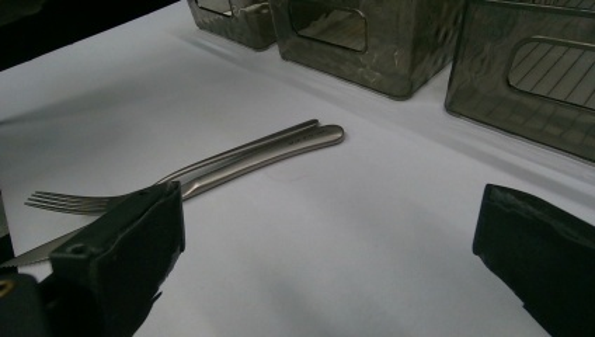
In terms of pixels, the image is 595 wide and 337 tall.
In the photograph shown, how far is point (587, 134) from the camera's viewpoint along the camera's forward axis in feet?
0.531

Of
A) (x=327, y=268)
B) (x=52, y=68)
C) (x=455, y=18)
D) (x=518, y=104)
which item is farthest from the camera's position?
(x=52, y=68)

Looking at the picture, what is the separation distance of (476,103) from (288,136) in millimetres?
126

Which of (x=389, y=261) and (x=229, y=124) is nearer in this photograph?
(x=389, y=261)

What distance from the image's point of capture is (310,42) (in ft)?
0.871

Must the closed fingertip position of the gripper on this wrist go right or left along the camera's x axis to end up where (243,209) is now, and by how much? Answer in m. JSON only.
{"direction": "left", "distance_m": 0.042}

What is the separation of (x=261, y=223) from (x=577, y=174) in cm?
17.2

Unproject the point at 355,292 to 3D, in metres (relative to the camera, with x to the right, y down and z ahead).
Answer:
(0.027, 0.058, 0.142)

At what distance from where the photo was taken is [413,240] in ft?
0.503

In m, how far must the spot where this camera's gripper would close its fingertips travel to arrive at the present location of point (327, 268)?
0.060

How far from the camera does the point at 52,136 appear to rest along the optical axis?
29.4 centimetres

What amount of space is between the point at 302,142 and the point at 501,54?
12.8 centimetres

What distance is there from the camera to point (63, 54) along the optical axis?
452mm

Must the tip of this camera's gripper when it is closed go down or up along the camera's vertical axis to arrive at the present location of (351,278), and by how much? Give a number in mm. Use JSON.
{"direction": "down", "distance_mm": 47}

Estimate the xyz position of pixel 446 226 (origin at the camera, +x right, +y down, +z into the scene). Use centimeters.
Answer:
(7.6, 3.0, 15.5)

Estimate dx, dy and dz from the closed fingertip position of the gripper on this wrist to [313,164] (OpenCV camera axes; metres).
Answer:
(0.002, -0.009, 0.091)

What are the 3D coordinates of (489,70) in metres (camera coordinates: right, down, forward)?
(0.113, -0.058, 0.179)

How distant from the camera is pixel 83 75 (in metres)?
0.385

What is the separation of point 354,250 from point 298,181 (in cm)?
5.9

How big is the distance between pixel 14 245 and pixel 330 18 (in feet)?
1.162

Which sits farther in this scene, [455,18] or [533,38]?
[455,18]

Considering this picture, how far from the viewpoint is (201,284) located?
16.0 cm

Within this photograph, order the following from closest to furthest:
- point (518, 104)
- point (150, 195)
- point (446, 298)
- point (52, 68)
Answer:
point (150, 195) < point (446, 298) < point (518, 104) < point (52, 68)

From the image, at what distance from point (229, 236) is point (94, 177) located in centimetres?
14.0

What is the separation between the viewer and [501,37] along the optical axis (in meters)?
0.164

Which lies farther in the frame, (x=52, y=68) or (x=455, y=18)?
(x=52, y=68)

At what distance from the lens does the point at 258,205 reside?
18.9cm
